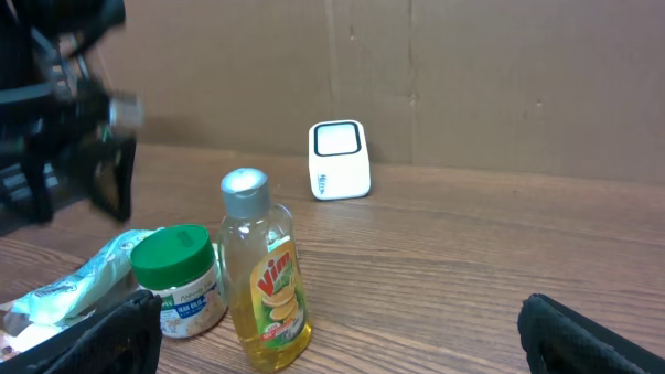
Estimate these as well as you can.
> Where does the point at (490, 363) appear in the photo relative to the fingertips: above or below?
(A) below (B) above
(A) below
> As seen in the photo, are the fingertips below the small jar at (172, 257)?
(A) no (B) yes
(B) yes
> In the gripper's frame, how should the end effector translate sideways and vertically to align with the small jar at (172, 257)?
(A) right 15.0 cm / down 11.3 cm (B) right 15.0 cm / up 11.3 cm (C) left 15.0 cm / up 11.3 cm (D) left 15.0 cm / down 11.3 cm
(D) left 15.0 cm / down 11.3 cm
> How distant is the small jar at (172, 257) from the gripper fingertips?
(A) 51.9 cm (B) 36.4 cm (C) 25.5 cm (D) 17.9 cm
(C) 25.5 cm
